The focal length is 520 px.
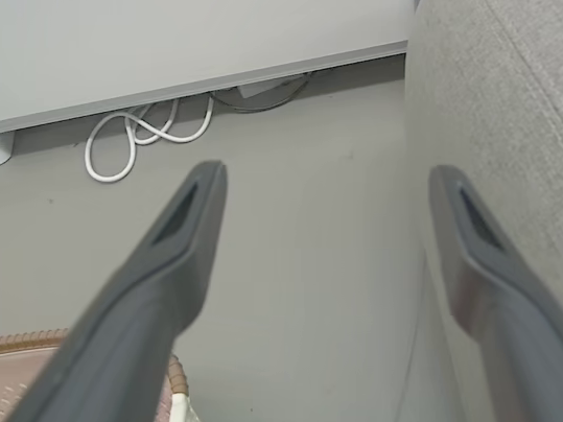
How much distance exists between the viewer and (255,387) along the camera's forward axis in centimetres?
50.3

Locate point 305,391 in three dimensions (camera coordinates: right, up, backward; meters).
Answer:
(0.023, -0.166, -0.489)

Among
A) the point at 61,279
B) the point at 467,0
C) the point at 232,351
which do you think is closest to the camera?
the point at 467,0

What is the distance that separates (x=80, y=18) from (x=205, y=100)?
0.230 meters

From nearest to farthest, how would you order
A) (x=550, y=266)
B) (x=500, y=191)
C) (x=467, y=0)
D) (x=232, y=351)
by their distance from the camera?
(x=550, y=266) → (x=500, y=191) → (x=467, y=0) → (x=232, y=351)

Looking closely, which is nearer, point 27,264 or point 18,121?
point 27,264

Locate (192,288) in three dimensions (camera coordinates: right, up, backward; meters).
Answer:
(-0.014, -0.013, -0.086)

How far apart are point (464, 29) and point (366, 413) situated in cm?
34.4

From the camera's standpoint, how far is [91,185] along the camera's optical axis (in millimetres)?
750

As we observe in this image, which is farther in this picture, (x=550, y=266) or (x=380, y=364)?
(x=380, y=364)

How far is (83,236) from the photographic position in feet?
2.249

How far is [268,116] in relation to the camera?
0.768 metres

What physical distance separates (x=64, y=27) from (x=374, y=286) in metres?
0.506

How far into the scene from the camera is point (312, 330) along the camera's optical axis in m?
0.527

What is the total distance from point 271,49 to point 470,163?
0.505m

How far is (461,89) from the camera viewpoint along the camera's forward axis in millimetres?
253

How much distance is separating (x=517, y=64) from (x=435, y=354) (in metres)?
0.335

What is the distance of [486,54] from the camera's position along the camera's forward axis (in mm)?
237

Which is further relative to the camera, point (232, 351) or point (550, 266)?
point (232, 351)

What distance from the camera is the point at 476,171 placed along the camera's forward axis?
0.753ft

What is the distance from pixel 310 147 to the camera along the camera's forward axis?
700 mm

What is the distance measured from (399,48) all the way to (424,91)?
16.52 inches

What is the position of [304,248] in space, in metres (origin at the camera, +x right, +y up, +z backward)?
(0.027, -0.042, -0.594)
